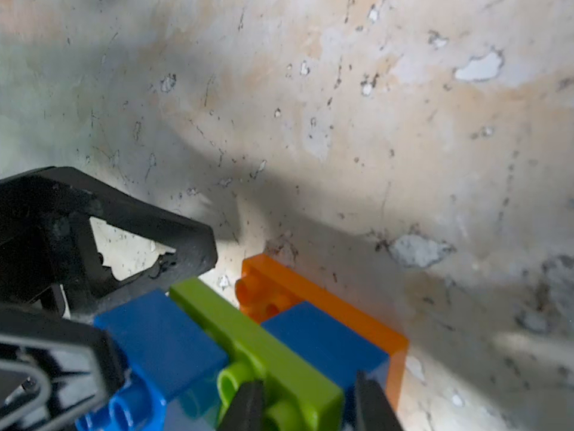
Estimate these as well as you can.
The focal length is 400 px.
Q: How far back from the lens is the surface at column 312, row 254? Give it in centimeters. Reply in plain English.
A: Measured from the camera, the surface at column 312, row 254 is 12.9 cm away.
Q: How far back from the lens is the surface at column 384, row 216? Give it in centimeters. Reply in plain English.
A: Measured from the camera, the surface at column 384, row 216 is 10.8 cm away.
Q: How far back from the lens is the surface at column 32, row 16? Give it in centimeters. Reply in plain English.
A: Measured from the camera, the surface at column 32, row 16 is 28.7 cm away.
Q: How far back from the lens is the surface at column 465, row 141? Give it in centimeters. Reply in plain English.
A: Measured from the camera, the surface at column 465, row 141 is 8.9 cm away.
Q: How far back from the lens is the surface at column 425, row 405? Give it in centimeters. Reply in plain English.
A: Measured from the camera, the surface at column 425, row 405 is 11.0 cm away.
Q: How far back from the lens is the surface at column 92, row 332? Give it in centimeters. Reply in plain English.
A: Measured from the camera, the surface at column 92, row 332 is 9.0 cm away.
